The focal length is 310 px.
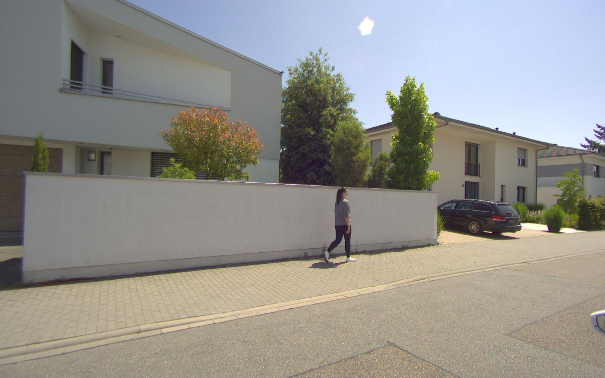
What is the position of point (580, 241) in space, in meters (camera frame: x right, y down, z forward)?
(11.02, 1.93, 12.39)

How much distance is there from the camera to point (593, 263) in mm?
7838

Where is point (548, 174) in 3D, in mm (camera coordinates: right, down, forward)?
(26361, -1748, 33593)

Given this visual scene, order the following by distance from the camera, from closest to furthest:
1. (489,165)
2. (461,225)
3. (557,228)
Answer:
(461,225) → (557,228) → (489,165)

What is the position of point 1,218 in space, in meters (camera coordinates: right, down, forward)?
(-8.33, 0.71, 8.52)

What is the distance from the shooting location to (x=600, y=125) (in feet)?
207

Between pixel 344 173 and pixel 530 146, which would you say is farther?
pixel 530 146

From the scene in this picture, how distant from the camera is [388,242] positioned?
948 cm

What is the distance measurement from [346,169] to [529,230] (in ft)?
41.0

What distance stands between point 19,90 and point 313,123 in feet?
29.6

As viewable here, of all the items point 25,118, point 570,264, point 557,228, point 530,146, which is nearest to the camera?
point 570,264

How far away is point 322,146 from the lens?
12320mm

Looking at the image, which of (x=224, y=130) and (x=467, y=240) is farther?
(x=467, y=240)

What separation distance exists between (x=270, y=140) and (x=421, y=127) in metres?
5.48

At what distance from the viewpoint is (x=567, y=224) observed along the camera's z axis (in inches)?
773

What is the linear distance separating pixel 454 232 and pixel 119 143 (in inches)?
517

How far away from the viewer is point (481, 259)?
314 inches

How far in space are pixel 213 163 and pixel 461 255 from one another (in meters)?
7.06

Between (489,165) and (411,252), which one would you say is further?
(489,165)

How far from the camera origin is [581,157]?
3129 cm

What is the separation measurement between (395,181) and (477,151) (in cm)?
1579

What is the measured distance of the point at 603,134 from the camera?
6331 centimetres

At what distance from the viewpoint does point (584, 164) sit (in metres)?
31.5
